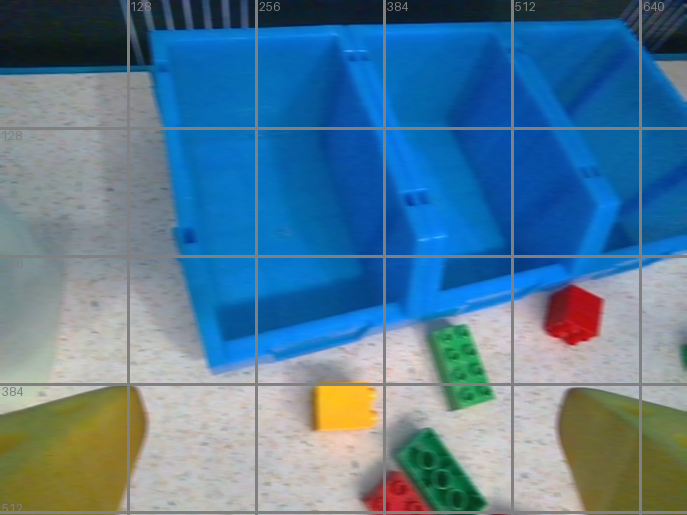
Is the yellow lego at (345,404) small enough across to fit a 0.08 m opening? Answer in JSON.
{"answer": true}
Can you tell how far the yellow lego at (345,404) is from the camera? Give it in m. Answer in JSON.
{"answer_m": 0.296}
